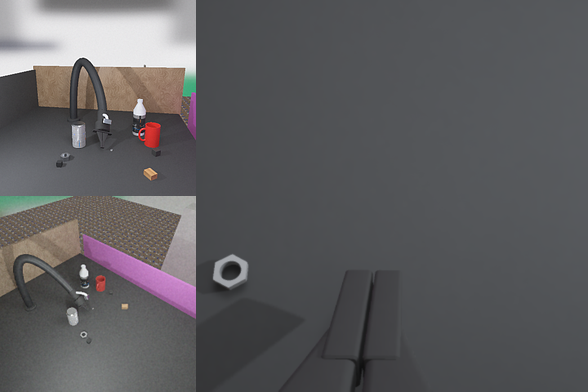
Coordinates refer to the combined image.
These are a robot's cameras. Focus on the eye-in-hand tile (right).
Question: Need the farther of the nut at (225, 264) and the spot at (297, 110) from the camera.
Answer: The spot at (297, 110), by depth.

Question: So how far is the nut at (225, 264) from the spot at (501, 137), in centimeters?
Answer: I get 14.8 centimeters.

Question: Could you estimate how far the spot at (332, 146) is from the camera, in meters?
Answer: About 0.150 meters from the camera.

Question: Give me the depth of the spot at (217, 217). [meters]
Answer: Roughly 0.123 meters.

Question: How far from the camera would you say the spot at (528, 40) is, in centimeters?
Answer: Its depth is about 23.3 centimeters.

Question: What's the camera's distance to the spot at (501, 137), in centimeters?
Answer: Maybe 18.4 centimeters.

